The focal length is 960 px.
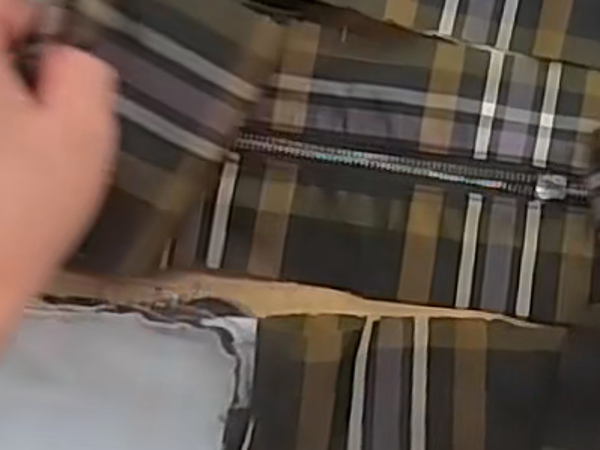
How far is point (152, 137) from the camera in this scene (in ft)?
1.347

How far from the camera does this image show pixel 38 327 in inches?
17.80

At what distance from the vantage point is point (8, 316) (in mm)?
335

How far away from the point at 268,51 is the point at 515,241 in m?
0.135

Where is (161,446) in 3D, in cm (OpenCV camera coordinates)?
(-5.3, 9.1, 44.8)

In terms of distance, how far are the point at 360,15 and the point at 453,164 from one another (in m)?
0.082

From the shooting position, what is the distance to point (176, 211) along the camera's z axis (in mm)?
424

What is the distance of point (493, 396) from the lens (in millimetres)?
422

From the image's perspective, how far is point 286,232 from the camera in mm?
453

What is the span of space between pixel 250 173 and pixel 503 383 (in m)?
0.147

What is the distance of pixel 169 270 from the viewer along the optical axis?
45.4 cm

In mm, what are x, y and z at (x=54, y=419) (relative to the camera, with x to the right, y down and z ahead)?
(-95, 79, 456)

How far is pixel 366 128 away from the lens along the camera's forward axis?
0.445m

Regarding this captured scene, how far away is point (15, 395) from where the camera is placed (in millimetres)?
459

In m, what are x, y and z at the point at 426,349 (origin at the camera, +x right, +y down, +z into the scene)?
(0.056, 0.055, 0.430)
